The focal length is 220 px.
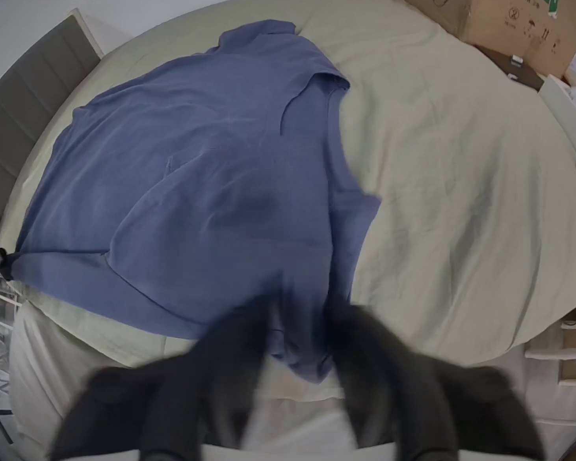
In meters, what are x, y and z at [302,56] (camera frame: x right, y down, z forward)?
(0.020, -0.257, 0.265)

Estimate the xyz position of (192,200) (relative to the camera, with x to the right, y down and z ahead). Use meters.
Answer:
(-0.103, -0.030, 0.225)

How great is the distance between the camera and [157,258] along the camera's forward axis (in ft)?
0.690

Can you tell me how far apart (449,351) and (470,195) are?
0.148 m

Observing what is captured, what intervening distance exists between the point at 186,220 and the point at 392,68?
0.351m

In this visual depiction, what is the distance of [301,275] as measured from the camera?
190mm

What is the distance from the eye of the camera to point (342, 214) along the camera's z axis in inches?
8.11

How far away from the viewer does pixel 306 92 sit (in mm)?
238

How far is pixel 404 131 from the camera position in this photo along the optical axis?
207mm

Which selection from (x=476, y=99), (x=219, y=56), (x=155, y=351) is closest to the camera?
(x=155, y=351)

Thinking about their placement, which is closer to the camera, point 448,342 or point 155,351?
point 448,342

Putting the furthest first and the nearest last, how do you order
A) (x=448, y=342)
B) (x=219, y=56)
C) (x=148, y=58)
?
(x=148, y=58), (x=219, y=56), (x=448, y=342)

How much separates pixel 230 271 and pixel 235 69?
0.963 feet

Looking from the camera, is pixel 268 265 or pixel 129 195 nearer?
pixel 268 265

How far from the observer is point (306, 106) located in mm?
231

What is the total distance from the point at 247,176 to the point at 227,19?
0.587m

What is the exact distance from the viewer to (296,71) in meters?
0.250

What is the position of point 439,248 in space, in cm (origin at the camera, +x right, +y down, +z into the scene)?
(12.8, 1.8, 16.3)

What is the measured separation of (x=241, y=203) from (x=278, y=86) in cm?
16.4

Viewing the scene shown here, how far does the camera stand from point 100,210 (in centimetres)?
24.6

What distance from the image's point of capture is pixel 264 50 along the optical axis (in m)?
0.294

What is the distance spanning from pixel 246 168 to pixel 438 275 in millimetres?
212

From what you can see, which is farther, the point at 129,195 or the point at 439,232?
the point at 129,195
